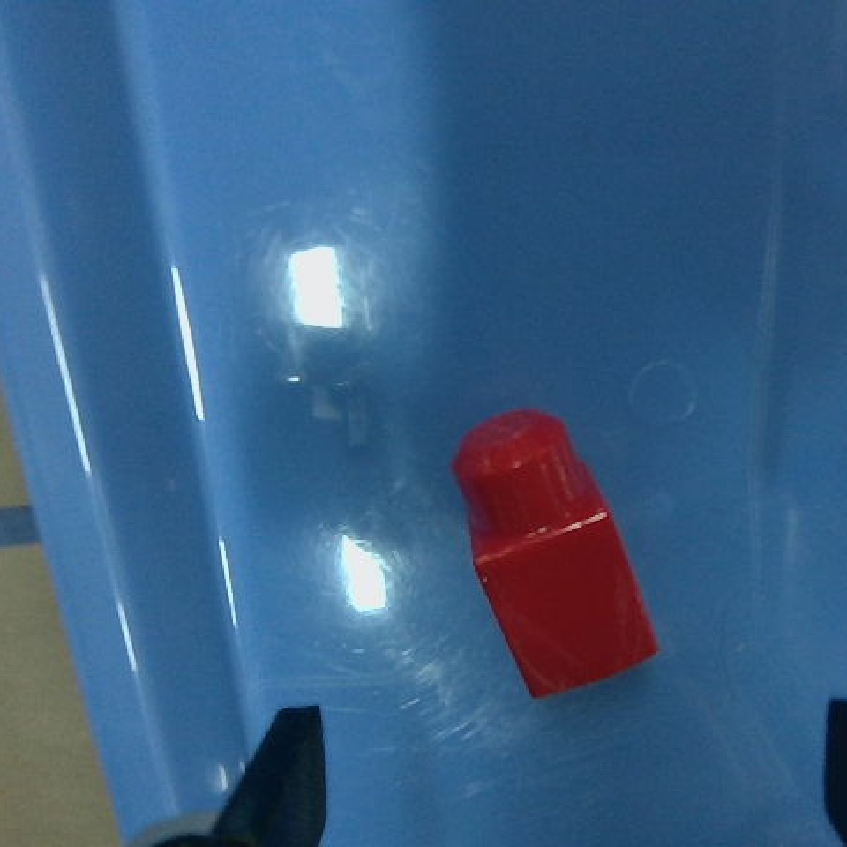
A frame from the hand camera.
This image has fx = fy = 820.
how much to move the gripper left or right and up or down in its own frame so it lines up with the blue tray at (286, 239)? left: 5.9 cm and up: 9.5 cm
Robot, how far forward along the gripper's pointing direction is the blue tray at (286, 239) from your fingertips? 2.2 cm
